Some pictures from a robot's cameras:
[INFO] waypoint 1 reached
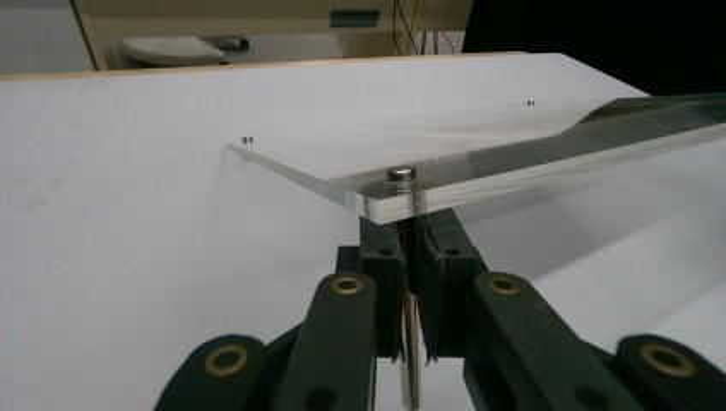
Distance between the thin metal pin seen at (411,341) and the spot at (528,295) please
Approx. 3.3 cm
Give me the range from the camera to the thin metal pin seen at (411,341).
Approx. 8.9 cm
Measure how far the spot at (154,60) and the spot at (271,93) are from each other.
Approx. 151.7 cm
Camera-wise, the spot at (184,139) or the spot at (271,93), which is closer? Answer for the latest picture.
The spot at (184,139)
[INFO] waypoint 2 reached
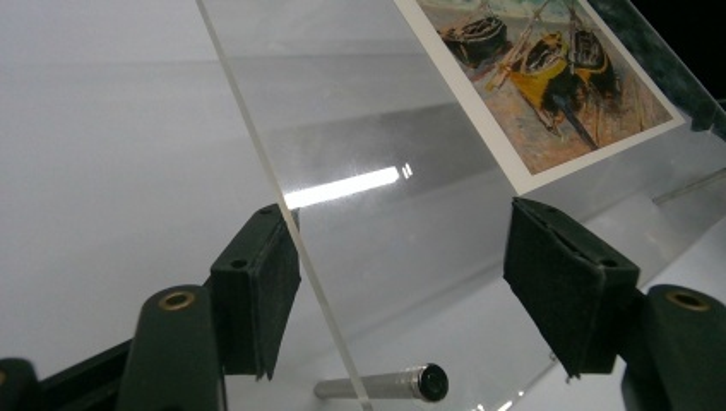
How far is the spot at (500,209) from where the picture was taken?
Approx. 22.9 cm
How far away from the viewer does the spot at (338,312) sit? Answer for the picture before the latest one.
Approx. 6.3 cm
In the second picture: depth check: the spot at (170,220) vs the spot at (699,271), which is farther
The spot at (699,271)
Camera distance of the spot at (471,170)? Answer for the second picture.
Approx. 24.5 cm
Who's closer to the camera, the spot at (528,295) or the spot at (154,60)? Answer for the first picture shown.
The spot at (528,295)
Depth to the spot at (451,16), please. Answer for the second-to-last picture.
Approx. 158.3 cm
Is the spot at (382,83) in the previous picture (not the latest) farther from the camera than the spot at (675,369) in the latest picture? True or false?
True
